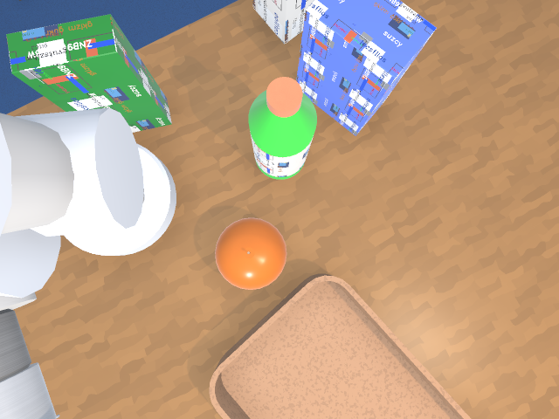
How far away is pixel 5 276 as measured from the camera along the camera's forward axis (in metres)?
0.269

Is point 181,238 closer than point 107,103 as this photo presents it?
No

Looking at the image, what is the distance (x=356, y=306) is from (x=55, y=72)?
39.9 centimetres

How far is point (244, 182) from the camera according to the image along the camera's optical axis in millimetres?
477

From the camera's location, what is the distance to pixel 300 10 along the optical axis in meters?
0.453

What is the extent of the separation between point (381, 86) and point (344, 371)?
32.6 centimetres

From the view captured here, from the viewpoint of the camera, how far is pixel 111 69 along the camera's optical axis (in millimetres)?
336

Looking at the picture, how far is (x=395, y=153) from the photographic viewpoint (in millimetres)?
485

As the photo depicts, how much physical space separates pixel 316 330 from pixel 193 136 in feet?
0.956

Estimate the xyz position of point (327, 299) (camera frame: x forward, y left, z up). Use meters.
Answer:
(0.456, -0.059, -0.111)

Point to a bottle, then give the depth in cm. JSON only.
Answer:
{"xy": [281, 128], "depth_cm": 33.1}

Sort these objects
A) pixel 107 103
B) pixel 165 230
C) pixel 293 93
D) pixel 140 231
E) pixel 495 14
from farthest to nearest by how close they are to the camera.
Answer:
pixel 495 14 → pixel 165 230 → pixel 140 231 → pixel 107 103 → pixel 293 93

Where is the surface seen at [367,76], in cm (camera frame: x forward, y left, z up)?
(35.6, -8.5, 12.8)

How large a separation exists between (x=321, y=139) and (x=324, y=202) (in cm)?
8.5

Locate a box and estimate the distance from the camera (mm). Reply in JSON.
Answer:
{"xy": [357, 55], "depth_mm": 339}

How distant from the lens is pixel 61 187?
26.6 centimetres

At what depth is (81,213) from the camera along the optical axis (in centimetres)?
29.5

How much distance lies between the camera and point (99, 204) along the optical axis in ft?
0.954

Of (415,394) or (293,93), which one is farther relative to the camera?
(415,394)
